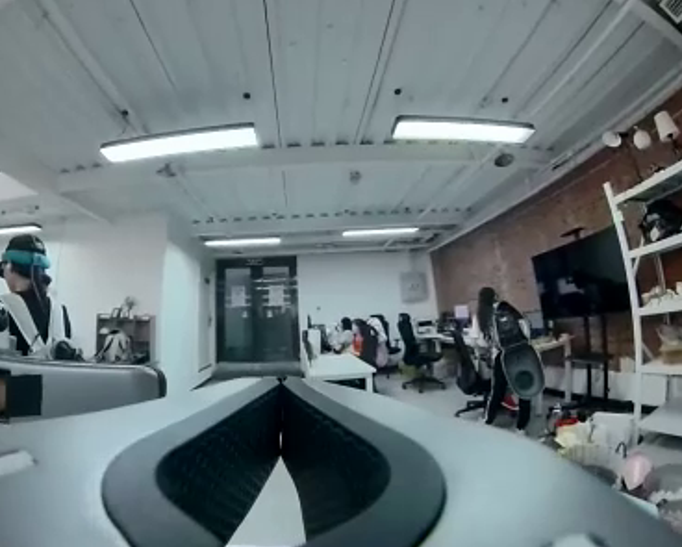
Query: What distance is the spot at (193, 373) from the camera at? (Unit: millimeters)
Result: Close to 4146 mm.
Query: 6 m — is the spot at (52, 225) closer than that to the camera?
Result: yep
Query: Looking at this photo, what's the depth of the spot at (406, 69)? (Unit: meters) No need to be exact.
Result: Depth: 1.69 m.
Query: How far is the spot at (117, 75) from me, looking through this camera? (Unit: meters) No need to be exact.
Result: Maybe 1.22 m.
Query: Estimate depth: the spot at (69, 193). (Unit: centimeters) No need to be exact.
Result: Approximately 232 cm.
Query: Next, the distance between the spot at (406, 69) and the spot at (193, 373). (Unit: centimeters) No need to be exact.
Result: The distance is about 493 cm.
